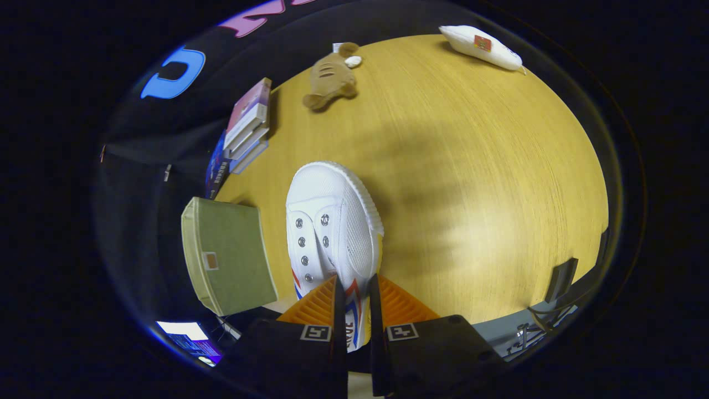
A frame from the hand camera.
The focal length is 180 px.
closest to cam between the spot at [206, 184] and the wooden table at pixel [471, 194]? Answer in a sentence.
The wooden table at pixel [471, 194] is nearer the lens.
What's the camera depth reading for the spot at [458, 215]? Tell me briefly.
About 8.6 inches.
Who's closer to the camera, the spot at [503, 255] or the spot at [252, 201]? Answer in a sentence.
That's the spot at [503, 255].
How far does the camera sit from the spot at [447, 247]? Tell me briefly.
Close to 8.7 inches.
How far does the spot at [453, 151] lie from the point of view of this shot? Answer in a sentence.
It's 8.9 inches away.
